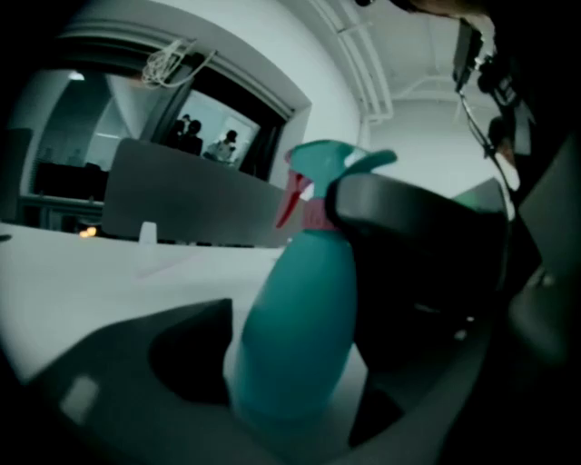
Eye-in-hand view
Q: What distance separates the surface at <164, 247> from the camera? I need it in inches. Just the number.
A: 10.8
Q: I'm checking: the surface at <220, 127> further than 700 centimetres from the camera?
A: no
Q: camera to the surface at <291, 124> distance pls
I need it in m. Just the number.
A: 0.860
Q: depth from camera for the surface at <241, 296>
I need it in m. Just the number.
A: 0.205
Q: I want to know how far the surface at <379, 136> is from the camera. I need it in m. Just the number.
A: 1.540
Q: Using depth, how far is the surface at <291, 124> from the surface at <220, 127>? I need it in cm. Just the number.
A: 353.8
